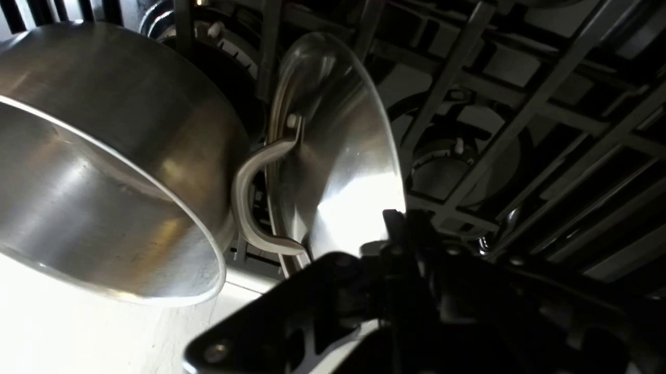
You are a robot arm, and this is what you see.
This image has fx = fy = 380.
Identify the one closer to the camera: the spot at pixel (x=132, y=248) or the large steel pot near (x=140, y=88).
the large steel pot near (x=140, y=88)
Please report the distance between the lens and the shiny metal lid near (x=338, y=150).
202 millimeters
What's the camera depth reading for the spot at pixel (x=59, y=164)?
299 millimeters
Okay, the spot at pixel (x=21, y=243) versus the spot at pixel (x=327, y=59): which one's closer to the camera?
the spot at pixel (x=327, y=59)
